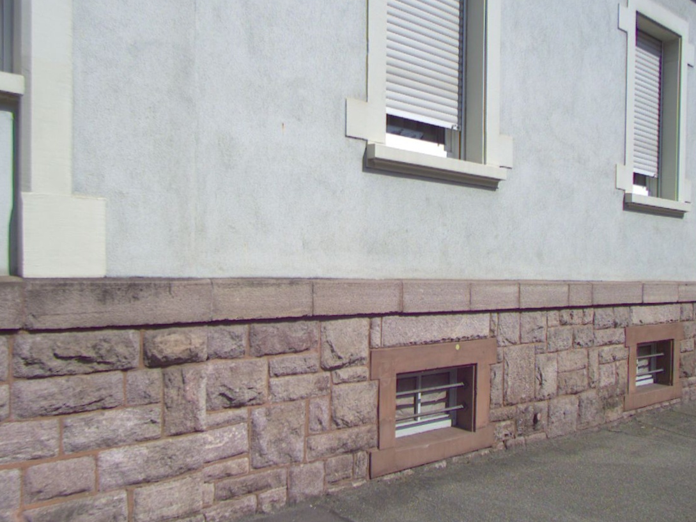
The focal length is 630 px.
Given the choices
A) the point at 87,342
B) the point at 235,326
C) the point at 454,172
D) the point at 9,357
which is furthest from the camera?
the point at 454,172

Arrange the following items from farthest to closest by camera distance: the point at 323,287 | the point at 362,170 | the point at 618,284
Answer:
the point at 618,284 → the point at 362,170 → the point at 323,287

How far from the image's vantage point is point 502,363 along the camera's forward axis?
16.1 feet

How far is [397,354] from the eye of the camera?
414 cm

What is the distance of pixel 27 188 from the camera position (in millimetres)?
2747

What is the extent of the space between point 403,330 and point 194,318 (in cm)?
155

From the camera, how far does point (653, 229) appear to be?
21.5 feet

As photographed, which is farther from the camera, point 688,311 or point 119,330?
point 688,311

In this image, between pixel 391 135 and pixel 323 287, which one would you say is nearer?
pixel 323 287

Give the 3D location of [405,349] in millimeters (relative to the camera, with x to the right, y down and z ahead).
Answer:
(379, 569, 4192)

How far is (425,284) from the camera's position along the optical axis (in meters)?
4.26

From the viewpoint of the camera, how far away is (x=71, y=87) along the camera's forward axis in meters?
2.84

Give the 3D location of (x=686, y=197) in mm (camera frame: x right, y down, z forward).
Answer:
(3705, -669, 7065)

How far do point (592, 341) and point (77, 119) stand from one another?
4.65 meters

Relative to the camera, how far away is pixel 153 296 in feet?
9.82

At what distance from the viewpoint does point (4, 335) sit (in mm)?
2599

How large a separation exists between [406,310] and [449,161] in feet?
3.51

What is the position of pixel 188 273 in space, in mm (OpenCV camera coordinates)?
(-818, 63, 3213)

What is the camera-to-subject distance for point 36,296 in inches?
104

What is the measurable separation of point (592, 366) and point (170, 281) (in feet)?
13.5

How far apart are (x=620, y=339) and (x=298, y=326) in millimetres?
3776

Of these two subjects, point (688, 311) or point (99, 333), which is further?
point (688, 311)

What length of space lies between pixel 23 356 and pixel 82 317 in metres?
0.29
